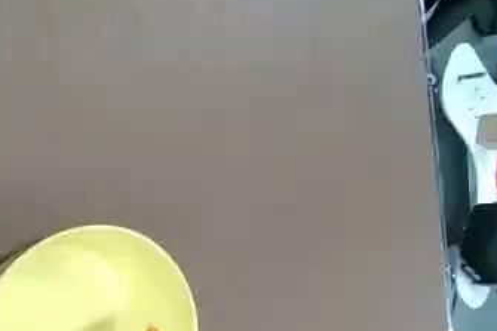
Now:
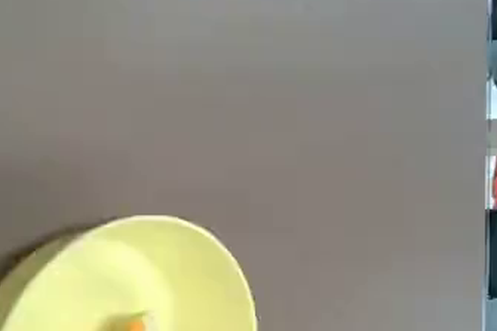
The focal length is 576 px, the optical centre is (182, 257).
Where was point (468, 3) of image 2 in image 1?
[403, 19]
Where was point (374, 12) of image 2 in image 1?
[308, 38]
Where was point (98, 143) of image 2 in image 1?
[57, 172]
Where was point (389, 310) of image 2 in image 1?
[348, 302]
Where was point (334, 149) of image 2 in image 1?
[279, 161]
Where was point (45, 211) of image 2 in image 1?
[14, 232]
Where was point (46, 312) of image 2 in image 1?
[21, 315]
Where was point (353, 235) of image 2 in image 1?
[305, 235]
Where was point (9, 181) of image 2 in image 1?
out of view
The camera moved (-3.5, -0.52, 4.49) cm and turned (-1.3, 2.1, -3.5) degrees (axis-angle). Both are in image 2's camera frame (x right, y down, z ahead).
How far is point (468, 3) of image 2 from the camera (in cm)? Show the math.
Match in image 1: (403, 19)
Lens distortion: small
With the camera's turn undone = (403, 19) rotated by (1.3, -2.1, 3.5) degrees = (395, 20)
Parallax in x = 395 − 468 = -73 px
Pixels from centre = 395 − 182 = 213 px
Depth = (focal length × move right − pixels from centre × move ahead) / parallax = (576 × (-3.5) − 213 × 4.49) / (-73) = (-2016 − 956.37) / (-73) = -2972.37 / (-73) = 40.7 cm
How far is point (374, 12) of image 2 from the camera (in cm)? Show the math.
Match in image 1: (308, 38)
Lens distortion: small
With the camera's turn undone = (308, 38) rotated by (1.3, -2.1, 3.5) degrees = (301, 32)
Parallax in x = 301 − 374 = -73 px
Pixels from centre = 301 − 182 = 119 px
Depth = (focal length × move right − pixels from centre × move ahead) / parallax = (576 × (-3.5) − 119 × 4.49) / (-73) = (-2016 − 534.31) / (-73) = -2550.31 / (-73) = 34.9 cm
